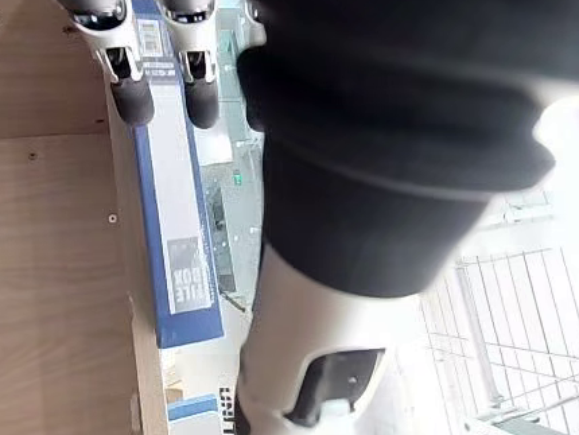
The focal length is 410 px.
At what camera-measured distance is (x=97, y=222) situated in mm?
555

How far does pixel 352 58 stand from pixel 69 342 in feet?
1.949

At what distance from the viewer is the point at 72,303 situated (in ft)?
1.749

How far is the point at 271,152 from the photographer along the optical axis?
6.7cm

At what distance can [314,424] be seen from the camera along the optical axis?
0.103 meters

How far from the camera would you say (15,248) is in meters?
0.517

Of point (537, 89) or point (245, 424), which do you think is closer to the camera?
point (537, 89)

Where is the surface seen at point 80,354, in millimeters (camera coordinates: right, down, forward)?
(-280, 182, 530)

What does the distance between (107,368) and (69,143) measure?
317mm

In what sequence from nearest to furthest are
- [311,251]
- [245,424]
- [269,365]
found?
1. [311,251]
2. [269,365]
3. [245,424]

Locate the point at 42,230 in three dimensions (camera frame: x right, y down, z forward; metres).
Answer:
(-0.339, 0.018, 0.531)

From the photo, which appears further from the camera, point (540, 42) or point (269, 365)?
point (269, 365)

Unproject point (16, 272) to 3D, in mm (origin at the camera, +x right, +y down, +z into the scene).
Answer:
(-362, 73, 515)

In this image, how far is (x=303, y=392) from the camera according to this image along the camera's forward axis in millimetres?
95

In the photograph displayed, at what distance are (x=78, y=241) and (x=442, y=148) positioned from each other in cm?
58.3

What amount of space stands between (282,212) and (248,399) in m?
0.062

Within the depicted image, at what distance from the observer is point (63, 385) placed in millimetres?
521

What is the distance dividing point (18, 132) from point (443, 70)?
2.021ft

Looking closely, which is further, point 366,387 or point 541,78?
point 366,387

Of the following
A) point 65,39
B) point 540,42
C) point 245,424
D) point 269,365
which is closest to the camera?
point 540,42

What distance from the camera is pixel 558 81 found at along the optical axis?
0.050m

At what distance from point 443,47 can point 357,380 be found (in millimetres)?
73

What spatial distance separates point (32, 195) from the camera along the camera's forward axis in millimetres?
532
